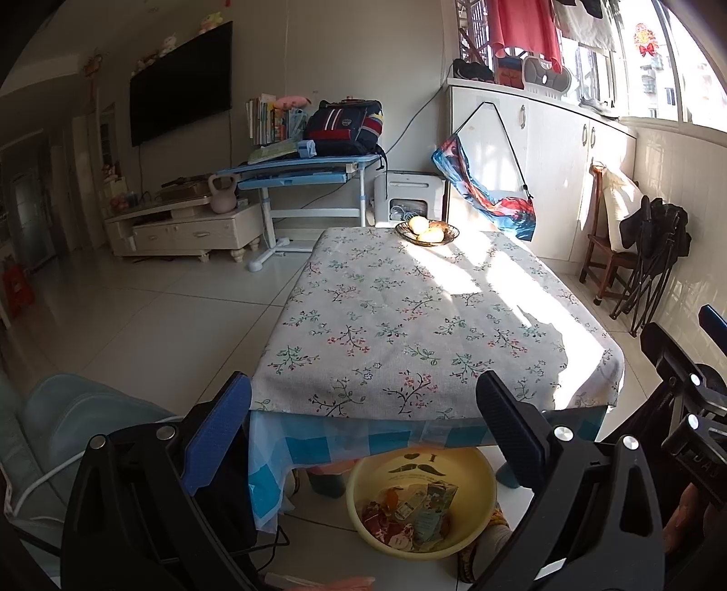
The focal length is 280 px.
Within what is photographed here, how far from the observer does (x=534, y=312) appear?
386 millimetres

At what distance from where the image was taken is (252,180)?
1.217 metres

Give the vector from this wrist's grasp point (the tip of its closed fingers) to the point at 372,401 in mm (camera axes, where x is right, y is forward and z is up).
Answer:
(12, 156, -79)

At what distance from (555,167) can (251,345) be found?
1.652 meters

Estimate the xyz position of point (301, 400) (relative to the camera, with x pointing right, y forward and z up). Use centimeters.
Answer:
(-6.7, 29.5, -11.8)

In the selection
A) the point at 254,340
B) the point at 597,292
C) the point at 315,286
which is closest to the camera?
the point at 315,286

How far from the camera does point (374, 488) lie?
1.390ft

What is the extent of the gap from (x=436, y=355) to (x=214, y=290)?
132.4 centimetres

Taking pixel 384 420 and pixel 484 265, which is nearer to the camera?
pixel 384 420

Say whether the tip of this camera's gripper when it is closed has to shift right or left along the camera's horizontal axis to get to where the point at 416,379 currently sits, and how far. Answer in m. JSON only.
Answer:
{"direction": "right", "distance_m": 0.060}

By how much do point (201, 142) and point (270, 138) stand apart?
2.292ft

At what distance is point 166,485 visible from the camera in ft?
0.139

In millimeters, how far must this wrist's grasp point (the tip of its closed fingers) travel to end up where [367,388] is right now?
168

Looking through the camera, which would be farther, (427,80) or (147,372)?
(427,80)

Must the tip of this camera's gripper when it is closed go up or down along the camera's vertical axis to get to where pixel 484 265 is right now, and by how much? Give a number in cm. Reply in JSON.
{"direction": "up", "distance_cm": 9.5}

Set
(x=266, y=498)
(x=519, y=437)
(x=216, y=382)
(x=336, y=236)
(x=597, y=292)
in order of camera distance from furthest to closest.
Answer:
(x=597, y=292) → (x=216, y=382) → (x=336, y=236) → (x=266, y=498) → (x=519, y=437)

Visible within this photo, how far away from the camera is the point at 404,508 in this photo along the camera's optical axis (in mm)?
424

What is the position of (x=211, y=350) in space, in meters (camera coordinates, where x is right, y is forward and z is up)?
(-0.577, 0.953, -0.211)

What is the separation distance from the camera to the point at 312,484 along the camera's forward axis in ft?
1.650

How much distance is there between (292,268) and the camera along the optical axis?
4.941 feet

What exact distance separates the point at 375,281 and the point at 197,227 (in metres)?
1.508

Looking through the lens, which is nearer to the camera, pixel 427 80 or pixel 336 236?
pixel 336 236

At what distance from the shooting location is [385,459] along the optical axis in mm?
400

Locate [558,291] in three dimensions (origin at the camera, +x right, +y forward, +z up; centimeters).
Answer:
(36.6, 42.9, 0.8)

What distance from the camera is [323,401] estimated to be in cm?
29.2

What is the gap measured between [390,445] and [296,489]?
1.147 ft

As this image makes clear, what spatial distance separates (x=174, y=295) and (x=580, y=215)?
2312 millimetres
